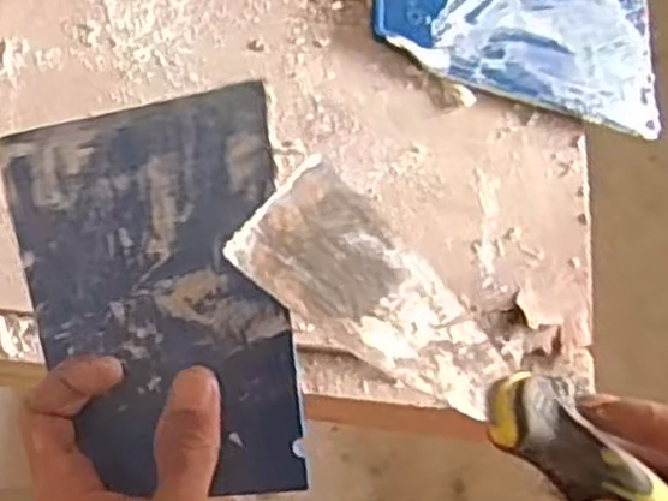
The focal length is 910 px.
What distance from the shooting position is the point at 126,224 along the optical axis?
13.04 inches

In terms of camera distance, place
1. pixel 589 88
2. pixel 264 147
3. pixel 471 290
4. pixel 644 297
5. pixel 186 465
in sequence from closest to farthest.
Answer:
1. pixel 186 465
2. pixel 264 147
3. pixel 471 290
4. pixel 589 88
5. pixel 644 297

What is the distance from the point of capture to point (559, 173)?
485mm

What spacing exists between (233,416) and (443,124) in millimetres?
227

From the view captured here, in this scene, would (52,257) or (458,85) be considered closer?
(52,257)

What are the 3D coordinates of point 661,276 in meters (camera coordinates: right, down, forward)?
(0.530, 0.046, 1.632)

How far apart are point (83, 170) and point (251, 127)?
6.7 centimetres

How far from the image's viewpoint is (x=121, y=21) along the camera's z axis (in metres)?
0.467

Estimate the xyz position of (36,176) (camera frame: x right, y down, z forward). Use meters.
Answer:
(-0.115, -0.029, 0.341)

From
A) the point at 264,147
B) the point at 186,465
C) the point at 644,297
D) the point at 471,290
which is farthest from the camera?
the point at 644,297

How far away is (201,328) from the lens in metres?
0.318

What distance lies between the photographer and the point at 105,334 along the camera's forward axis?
323mm

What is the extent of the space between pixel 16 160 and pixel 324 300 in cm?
15.3

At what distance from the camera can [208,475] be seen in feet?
0.981

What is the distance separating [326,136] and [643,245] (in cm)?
127.7

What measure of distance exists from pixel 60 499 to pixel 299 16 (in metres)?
0.295

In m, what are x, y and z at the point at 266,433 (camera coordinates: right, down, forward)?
(-0.023, 0.062, 0.307)

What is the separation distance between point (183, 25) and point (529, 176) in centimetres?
19.1

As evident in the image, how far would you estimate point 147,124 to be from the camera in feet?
1.115

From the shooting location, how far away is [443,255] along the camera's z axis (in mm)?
455

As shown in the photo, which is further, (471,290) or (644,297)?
(644,297)

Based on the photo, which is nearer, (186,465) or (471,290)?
(186,465)

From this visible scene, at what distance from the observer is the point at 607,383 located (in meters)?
1.572
